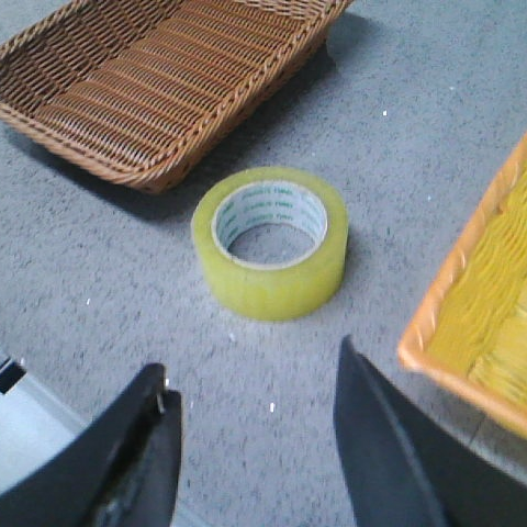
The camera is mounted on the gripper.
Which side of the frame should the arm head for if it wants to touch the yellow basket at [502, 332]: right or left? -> right
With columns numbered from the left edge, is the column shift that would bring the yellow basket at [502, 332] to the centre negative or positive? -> negative
